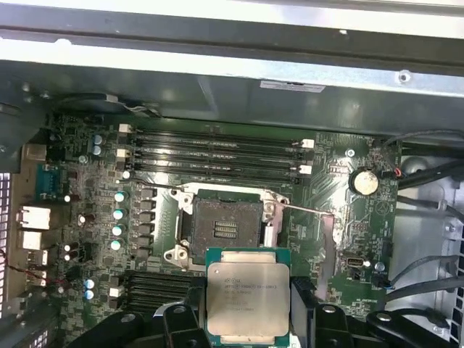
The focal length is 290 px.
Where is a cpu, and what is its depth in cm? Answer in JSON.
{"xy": [247, 299], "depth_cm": 14.9}
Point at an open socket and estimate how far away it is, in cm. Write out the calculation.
Location: (225, 229)
Edge pixels: (176, 224), (278, 233)
Size in the image = √((278 − 176)² + (233 − 224)²) = 102 px
Physical size ≈ 8.7 cm
Distance from the camera = focal length × physical size / size in the image = 290 × 8.7 / 102 = 24.7 cm
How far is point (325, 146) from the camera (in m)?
0.246
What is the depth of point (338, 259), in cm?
24.8
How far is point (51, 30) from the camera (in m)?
0.097
